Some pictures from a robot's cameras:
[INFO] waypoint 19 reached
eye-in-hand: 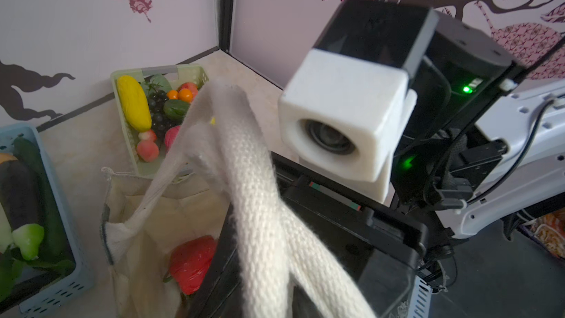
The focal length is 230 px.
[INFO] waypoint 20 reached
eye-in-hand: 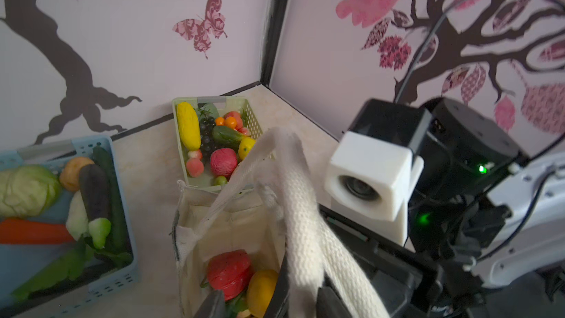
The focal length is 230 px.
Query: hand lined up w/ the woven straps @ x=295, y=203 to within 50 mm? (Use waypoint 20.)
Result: yes
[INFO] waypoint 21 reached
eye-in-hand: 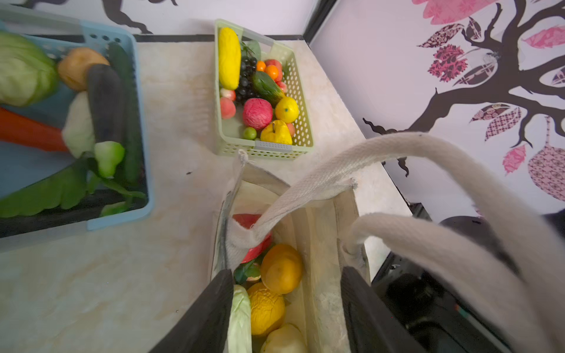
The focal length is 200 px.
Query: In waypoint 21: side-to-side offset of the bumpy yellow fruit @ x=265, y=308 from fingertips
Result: Best guess: 27 mm to the left.
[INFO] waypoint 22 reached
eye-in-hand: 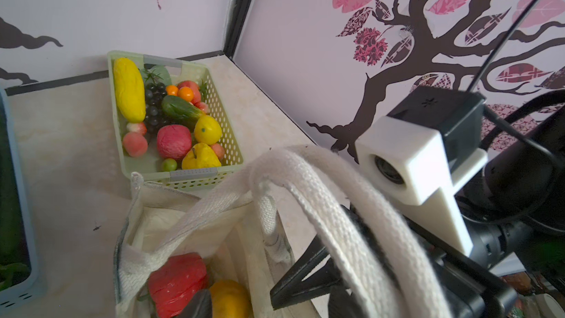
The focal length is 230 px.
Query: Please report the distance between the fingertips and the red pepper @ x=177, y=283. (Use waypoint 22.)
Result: Roughly 248 mm.
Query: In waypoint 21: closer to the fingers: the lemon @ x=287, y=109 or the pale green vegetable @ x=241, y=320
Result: the pale green vegetable
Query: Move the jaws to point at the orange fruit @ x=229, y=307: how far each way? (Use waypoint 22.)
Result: Go 44 mm to the left and 172 mm down.
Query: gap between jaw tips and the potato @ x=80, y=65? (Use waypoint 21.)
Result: I estimate 393 mm.
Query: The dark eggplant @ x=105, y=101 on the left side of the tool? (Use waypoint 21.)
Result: yes
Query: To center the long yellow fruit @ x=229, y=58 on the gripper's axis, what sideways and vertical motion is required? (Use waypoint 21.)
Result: Roughly 112 mm to the left and 94 mm up.
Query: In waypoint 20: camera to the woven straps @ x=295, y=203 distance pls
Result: It's roughly 105 mm from the lens.
